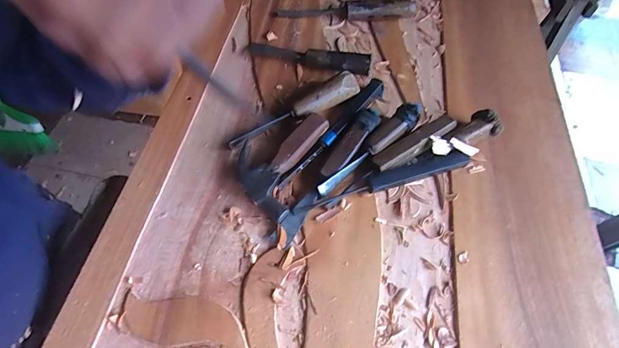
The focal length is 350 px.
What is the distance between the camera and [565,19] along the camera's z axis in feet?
3.03

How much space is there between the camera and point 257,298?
372 millimetres

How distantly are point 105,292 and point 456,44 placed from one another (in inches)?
26.08

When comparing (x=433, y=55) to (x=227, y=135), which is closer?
(x=227, y=135)

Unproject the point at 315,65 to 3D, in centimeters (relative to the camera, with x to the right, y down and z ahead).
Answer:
(0.9, -16.9, 54.0)

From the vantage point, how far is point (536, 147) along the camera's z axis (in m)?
0.49

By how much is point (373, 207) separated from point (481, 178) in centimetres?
16.1

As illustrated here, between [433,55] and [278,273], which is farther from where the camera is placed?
[433,55]

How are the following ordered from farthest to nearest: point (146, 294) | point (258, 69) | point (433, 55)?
1. point (433, 55)
2. point (258, 69)
3. point (146, 294)

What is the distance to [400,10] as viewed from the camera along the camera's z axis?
1.960 ft

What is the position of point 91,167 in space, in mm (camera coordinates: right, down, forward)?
(-899, -26, 1437)

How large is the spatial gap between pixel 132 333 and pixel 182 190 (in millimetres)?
165

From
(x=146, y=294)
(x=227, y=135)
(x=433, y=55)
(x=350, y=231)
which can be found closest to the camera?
(x=146, y=294)

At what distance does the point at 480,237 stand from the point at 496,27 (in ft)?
1.43

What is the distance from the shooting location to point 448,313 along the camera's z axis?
0.38m

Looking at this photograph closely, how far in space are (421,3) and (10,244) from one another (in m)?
0.70

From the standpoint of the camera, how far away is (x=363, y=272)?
15.53 inches

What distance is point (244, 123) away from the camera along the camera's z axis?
19.44 inches

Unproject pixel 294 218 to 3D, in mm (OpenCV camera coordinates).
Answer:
(-18, 53, 414)

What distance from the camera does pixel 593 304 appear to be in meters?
0.39

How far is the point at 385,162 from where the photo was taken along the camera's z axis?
448 millimetres

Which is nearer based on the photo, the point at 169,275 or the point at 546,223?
the point at 169,275
